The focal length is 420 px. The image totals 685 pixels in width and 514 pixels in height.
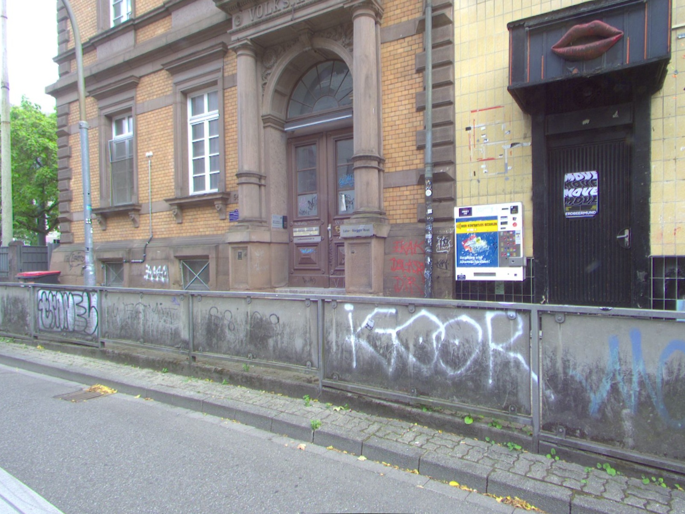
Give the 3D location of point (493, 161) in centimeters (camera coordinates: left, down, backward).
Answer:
(-226, -137, -618)

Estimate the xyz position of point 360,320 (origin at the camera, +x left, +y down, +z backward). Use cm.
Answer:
(-17, 58, -398)

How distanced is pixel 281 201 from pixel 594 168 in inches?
220

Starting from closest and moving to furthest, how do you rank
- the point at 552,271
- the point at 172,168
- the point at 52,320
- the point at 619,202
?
the point at 619,202 < the point at 552,271 < the point at 52,320 < the point at 172,168

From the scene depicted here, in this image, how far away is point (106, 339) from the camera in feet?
21.2

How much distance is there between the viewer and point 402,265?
22.1 feet

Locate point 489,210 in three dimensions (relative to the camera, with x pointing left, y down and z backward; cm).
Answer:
(-203, -61, -573)

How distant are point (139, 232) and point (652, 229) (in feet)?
34.5

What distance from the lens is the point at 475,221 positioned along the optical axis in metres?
5.82

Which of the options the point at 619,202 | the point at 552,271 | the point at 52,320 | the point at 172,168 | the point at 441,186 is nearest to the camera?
the point at 619,202

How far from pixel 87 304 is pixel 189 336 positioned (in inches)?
97.3

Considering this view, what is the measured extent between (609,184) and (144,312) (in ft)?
21.6

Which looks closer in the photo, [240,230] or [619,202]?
[619,202]

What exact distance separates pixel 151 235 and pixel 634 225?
9.83 m

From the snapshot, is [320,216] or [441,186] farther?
[320,216]

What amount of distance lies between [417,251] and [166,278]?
6081 millimetres

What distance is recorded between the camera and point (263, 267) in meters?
8.29

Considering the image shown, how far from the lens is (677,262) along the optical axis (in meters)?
4.94

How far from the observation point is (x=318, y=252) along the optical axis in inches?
333

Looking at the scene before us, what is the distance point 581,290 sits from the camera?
5.73 metres

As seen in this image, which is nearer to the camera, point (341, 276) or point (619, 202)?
point (619, 202)

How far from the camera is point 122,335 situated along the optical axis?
621 centimetres

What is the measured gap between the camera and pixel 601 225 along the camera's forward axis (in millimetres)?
5604
